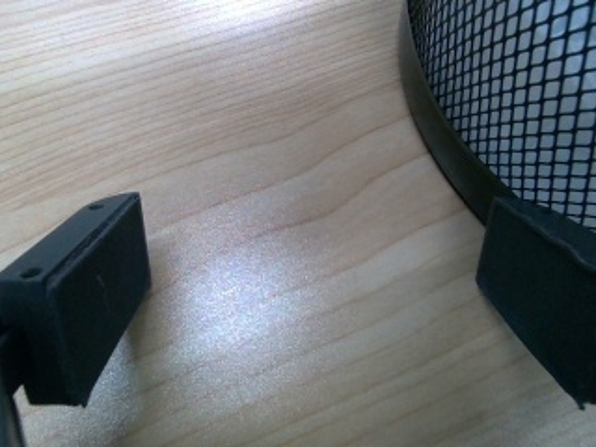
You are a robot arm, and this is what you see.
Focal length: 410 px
(1) From where this photo was taken, how far away is pixel [390, 382]?
Solution: 9.2 cm.
(2) pixel [427, 298] further than 8 cm from cam
Solution: Yep.
(3) If you measured from the camera, would pixel [343, 369] or pixel [192, 138] be closer?
Solution: Pixel [343, 369].
(4) Please give distance of pixel [291, 194] from pixel [192, 138].
Solution: 3.4 cm.
